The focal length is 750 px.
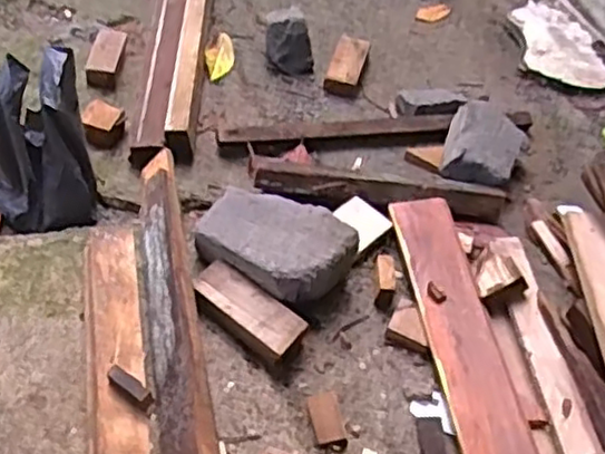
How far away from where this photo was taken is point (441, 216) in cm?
112.2

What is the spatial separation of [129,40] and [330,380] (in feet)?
2.481

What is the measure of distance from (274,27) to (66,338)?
0.691m

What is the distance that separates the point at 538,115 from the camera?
140.1cm

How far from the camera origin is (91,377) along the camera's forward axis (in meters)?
0.857

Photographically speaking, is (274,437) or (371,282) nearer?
(274,437)

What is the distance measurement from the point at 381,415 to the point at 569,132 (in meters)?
0.672

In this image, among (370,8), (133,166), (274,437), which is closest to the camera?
(274,437)

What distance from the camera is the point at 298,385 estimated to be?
0.980m

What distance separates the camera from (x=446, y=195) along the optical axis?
115.2 centimetres

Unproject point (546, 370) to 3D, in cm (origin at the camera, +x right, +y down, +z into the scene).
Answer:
(30.5, 18.3, 98.9)

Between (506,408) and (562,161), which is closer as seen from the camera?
(506,408)

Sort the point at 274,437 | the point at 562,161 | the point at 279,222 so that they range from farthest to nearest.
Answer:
1. the point at 562,161
2. the point at 279,222
3. the point at 274,437

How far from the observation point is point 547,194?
1.266 meters

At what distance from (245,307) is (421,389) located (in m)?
0.253

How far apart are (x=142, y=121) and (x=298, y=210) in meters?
0.330

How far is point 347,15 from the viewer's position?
5.039ft

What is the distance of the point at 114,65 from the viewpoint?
1.284 m

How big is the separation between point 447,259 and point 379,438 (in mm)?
272

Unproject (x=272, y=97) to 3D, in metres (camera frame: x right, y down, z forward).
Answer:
(-0.056, -0.230, 1.348)

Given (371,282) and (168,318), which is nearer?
(168,318)

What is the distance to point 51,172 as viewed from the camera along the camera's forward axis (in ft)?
3.460

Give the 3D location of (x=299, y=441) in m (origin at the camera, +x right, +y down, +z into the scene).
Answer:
(-0.005, 0.265, 0.927)
